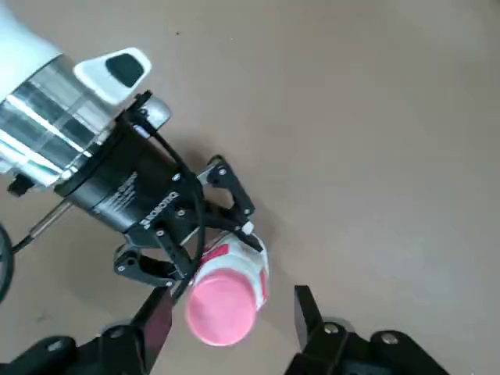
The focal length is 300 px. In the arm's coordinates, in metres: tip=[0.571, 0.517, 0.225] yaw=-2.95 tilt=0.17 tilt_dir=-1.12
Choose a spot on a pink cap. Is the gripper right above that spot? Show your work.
Pink cap: pixel (223, 306)
Where the gripper would land: (234, 294)
Error right in the picture ≈ -0.005 m
Error up in the picture ≈ -0.004 m
Picture right, in the arm's axes = (cos(yaw), sin(yaw)) = (cos(-2.95), sin(-2.95)) = (-0.982, -0.190)
Picture up, in the arm's axes = (-sin(yaw), cos(yaw)) = (0.190, -0.982)
Move = error right × picture right + error up × picture up = -0.005 × (-0.982, -0.190) + (-0.004) × (0.190, -0.982) = (0.004, 0.005) m
Target = tip + move = (0.571, 0.517) + (0.004, 0.005) = (0.575, 0.522) m
Distance to move = √(0.004² + 0.005²) = 0.006 m
Lined up (within 0.02 m)? 0.006 < 0.02, so yes
